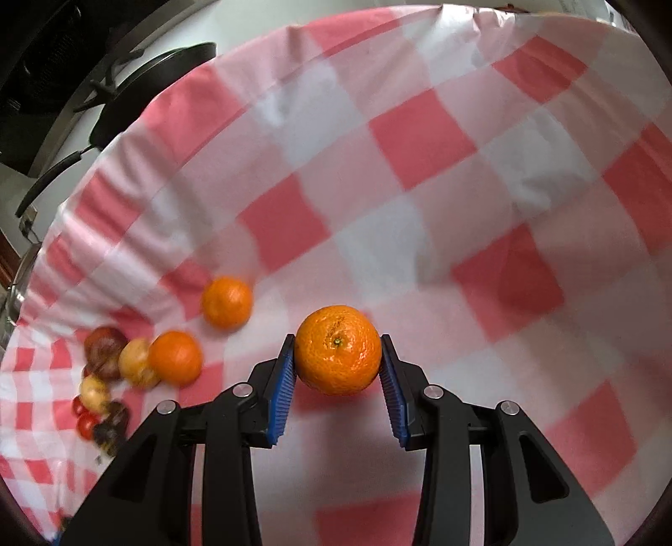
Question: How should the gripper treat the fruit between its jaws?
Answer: It should squeeze gently and evenly from both sides so the fruit isn't bruised or crushed.

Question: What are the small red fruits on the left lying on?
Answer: They are lying on the checkered cloth.

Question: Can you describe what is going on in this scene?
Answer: A black gripper with blue pads on its jaws is positioned around a small orange citrus fruit. Below is a red and white checkered cloth, with more fruit and other produce gathered on the left. A black pan sits in the upper left, beyond the cloth.

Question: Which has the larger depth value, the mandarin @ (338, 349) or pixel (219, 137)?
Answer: pixel (219, 137)

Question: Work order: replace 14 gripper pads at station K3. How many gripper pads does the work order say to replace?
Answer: The work order says to replace 14 gripper pads.

